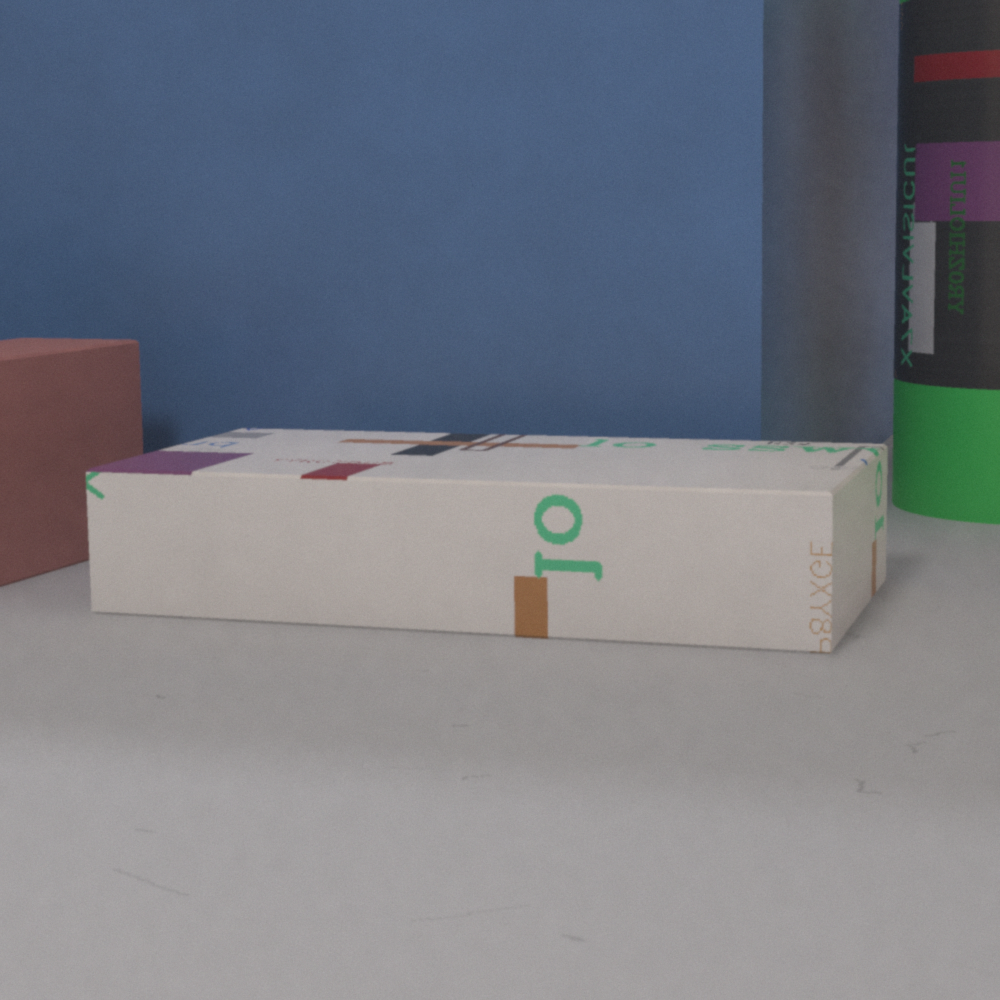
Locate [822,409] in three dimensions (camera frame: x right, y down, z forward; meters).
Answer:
(0.105, -0.029, 0.677)

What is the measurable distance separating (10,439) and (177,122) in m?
0.127

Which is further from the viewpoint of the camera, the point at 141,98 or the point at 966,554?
the point at 141,98

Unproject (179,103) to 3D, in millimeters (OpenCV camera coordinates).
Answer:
(-95, -117, 617)

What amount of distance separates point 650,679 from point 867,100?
381mm

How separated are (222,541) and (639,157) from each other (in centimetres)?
17.1

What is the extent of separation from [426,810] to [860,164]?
454mm

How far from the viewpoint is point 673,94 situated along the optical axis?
571 millimetres

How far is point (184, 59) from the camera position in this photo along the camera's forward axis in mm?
615

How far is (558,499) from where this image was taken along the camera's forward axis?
0.463 meters

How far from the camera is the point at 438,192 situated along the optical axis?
596mm

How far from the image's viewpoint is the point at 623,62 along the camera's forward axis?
0.574 meters

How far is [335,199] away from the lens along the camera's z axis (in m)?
0.606

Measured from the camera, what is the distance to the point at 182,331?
24.70 inches

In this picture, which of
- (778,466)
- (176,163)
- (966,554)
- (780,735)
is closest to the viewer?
(780,735)

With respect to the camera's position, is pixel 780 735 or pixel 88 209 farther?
pixel 88 209

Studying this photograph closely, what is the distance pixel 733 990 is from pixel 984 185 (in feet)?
1.293

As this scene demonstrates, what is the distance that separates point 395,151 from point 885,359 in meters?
0.289

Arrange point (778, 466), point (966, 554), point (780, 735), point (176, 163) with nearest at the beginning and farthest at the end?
point (780, 735) < point (778, 466) < point (966, 554) < point (176, 163)

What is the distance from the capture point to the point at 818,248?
659 mm

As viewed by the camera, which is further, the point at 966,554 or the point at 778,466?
the point at 966,554

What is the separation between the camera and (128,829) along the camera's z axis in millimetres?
333

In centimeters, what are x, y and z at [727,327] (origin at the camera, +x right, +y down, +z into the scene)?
(6.3, -4.8, 57.6)
